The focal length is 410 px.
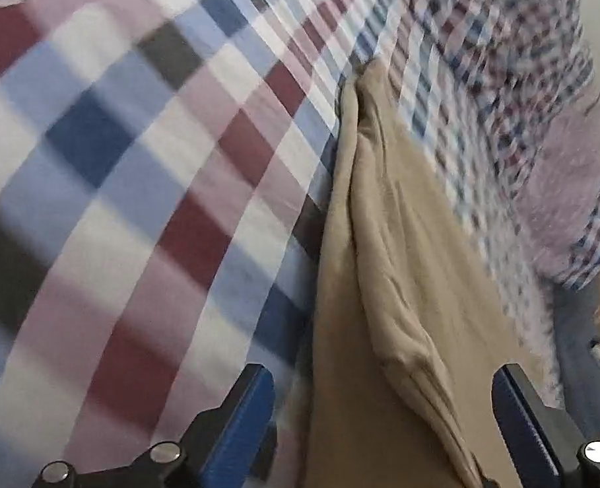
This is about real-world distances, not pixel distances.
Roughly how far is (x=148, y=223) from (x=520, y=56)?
887 mm

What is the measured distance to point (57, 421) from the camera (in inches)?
3.44

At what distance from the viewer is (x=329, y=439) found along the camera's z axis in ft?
0.481

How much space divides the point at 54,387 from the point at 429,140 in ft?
1.293

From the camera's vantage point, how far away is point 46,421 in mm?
85

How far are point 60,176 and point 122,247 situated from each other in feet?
0.093

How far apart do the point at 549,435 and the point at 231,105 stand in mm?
153

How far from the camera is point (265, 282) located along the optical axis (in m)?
0.153

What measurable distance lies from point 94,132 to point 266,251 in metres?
0.078

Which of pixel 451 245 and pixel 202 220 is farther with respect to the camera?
pixel 451 245

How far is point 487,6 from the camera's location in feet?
1.956

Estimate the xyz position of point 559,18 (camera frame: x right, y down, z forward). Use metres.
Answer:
(0.582, -0.557, 0.712)

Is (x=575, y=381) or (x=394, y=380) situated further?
(x=575, y=381)

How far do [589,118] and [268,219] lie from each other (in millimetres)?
1107

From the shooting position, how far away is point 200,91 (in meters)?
0.144

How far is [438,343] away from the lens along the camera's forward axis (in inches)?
9.28

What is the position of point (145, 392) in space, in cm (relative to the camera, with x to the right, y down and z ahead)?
(-4.7, 4.2, 10.8)

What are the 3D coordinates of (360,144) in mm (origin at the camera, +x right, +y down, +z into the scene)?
(32, -54, 216)

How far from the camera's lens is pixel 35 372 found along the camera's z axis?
0.086m

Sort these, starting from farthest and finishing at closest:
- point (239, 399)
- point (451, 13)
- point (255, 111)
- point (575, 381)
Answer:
1. point (575, 381)
2. point (451, 13)
3. point (255, 111)
4. point (239, 399)

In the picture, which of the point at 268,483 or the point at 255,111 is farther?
the point at 255,111

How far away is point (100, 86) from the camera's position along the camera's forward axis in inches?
4.41

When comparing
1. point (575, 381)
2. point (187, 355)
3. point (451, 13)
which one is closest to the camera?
point (187, 355)
